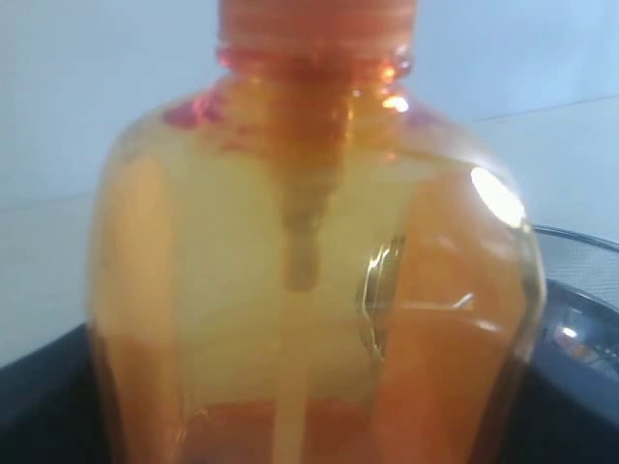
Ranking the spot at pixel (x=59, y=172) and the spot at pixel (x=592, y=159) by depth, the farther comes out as the spot at pixel (x=592, y=159).
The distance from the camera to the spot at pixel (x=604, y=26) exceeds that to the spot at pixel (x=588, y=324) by 663 millimetres.
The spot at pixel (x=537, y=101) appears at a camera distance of 926 millimetres.
